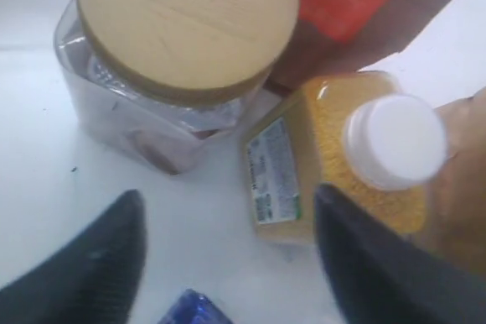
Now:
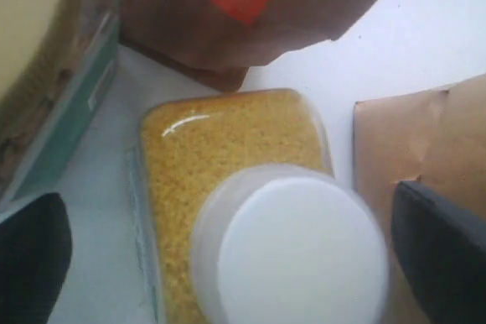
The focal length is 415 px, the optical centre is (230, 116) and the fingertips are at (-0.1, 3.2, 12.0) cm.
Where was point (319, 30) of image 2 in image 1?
[389, 46]
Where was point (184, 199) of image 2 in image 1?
[331, 123]
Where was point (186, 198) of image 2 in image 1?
[332, 123]
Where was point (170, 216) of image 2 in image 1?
[325, 131]
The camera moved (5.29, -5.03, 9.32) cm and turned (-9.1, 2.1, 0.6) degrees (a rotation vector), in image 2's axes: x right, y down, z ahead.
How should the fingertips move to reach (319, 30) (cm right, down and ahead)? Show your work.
Match in image 1: (389, 46)
Lens distortion: small
Corrected for the turn = (389, 46) rotated by (9.1, -2.1, -0.6) degrees = (377, -24)
Shift in x = 377 − 319 = 58 px
Pixels from centre = 377 − 230 = 147 px
Depth = (focal length × move right − pixels from centre × move ahead) / shift = (415 × 5.29 − 147 × 9.32) / 58 = (2195.35 − 1370.04) / 58 = 825.31 / 58 = 14.2 cm
Right of the camera = (x − centre x) × depth / focal length = (319 − 230) × 14.2 / 415 = 3.0 cm
Down from the camera = (y − centre y) × depth / focal length = (30 − 116) × 14.2 / 415 = -2.9 cm
From the fingertips = (right, down, depth) − fingertips = (3.0, -2.9, 14.2) − (-0.1, 3.2, 12.0) = (3.1, -6.1, 2.2) cm
Between the fingers? no
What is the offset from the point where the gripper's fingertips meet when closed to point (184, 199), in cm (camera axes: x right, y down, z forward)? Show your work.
Match in image 1: (331, 123)
Lens distortion: small
Corrected for the turn = (331, 123) rotated by (9.1, -2.1, -0.6) degrees = (316, 56)
Shift in y = 56 − 199 = -143 px
Pixels from centre = 56 − 116 = -60 px
Depth = (focal length × move down − pixels from centre × move ahead) / shift = (415 × (-5.03) − (-60) × 9.32) / (-143) = (-2087.45 − (-559.2)) / (-143) = -1528.25 / (-143) = 10.7 cm
Right of the camera = (x − centre x) × depth / focal length = (184 − 230) × 10.7 / 415 = -1.2 cm
Down from the camera = (y − centre y) × depth / focal length = (199 − 116) × 10.7 / 415 = 2.1 cm
From the fingertips = (right, down, depth) − fingertips = (-1.2, 2.1, 10.7) − (-0.1, 3.2, 12.0) = (-1.1, -1.1, -1.3) cm
Between the fingers? maybe
